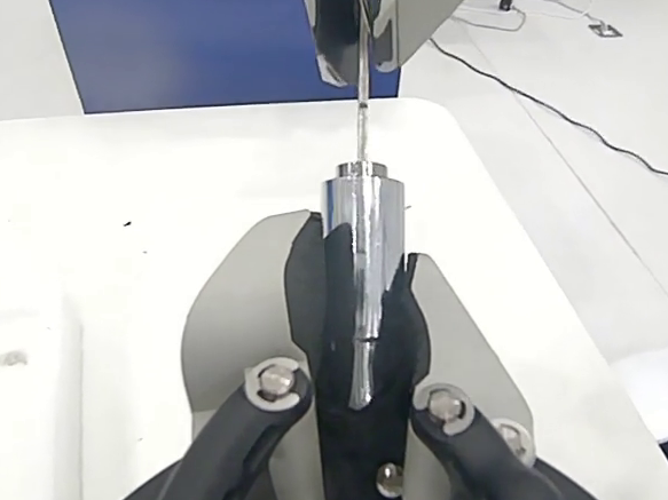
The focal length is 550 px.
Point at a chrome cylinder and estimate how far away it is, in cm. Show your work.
Pixel: (364, 201)
Endpoints: (362, 161), (367, 404)
Size in the image = √((367 − 362)² + (404 − 161)²) = 243 px
Actual size ≈ 5.4 cm
Distance = focal length × actual size ÷ size in the image = 550 × 5.4 ÷ 243 = 12.2 cm
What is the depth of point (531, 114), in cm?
188.6
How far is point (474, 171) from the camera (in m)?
0.57
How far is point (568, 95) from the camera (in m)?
1.99
